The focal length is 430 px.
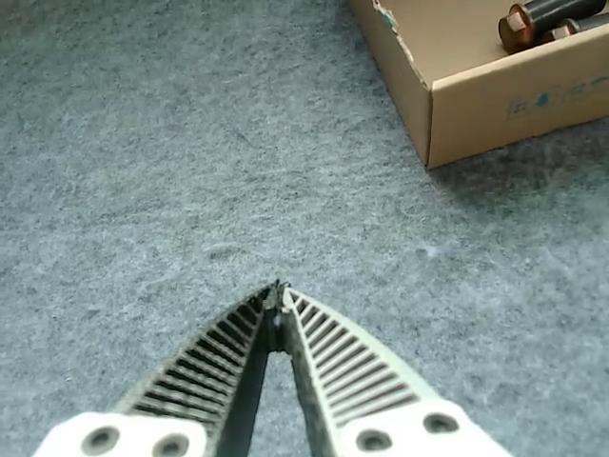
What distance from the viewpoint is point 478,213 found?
181mm

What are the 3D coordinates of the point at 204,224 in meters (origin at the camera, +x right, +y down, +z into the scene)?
(-0.050, -0.002, 0.212)

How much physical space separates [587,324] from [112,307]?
197mm

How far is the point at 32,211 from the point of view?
0.243 metres

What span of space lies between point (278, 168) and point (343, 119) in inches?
1.65

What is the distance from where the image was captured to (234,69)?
25.8 cm

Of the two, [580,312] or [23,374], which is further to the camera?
[23,374]

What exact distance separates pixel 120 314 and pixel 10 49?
0.847ft

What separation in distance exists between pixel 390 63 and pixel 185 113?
0.401 feet

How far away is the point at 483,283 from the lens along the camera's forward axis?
168 mm

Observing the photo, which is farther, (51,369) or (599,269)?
(51,369)

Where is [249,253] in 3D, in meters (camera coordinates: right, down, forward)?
(-0.025, 0.011, 0.198)

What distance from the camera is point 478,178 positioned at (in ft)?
0.617

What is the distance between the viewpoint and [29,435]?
18.4 cm

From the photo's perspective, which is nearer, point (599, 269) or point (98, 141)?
point (599, 269)

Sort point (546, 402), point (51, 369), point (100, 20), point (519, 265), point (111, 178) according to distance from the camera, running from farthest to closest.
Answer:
point (100, 20), point (111, 178), point (51, 369), point (519, 265), point (546, 402)

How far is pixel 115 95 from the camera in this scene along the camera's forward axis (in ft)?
0.893

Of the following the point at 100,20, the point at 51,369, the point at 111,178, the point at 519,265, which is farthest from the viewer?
the point at 100,20

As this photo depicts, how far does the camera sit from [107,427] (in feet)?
0.245

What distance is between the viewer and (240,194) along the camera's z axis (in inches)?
8.45

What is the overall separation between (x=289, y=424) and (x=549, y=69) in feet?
0.523

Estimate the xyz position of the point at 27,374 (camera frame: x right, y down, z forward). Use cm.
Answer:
(-12.8, 6.7, 19.8)

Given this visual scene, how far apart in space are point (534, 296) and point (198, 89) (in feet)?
0.680
